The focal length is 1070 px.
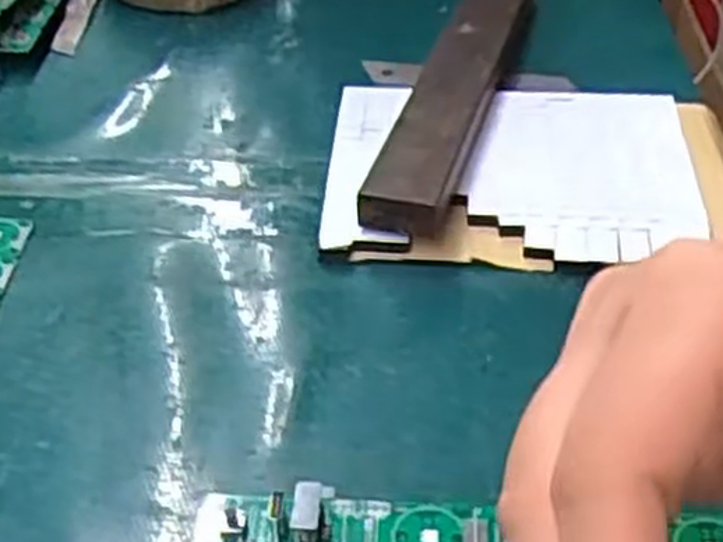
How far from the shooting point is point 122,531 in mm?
305

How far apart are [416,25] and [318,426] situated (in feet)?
0.837

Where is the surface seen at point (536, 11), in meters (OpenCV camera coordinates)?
(0.087, -0.128, 0.528)

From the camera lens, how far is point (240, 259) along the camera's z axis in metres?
0.391

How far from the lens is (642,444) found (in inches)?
6.47

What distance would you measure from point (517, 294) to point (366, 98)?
0.420 feet

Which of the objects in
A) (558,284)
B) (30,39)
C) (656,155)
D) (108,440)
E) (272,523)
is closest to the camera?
(272,523)

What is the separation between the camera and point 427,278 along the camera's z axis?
38.4 cm

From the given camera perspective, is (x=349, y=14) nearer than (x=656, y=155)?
No

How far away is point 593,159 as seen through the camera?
0.427 metres

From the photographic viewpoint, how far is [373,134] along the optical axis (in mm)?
442

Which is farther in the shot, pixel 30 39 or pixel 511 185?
pixel 30 39

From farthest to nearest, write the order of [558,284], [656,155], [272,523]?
[656,155] → [558,284] → [272,523]

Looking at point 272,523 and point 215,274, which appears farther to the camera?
point 215,274

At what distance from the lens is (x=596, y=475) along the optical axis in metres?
0.164

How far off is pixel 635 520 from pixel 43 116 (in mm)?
366

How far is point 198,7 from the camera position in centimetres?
53.6

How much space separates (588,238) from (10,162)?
23.3 cm

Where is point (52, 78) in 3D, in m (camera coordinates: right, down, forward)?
(-0.142, -0.088, 0.491)

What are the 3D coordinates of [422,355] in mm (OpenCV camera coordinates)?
(20, 28, 357)

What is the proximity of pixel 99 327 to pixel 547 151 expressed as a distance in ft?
0.620

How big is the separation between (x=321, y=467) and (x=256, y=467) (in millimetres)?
20

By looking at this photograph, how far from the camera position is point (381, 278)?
0.386 meters
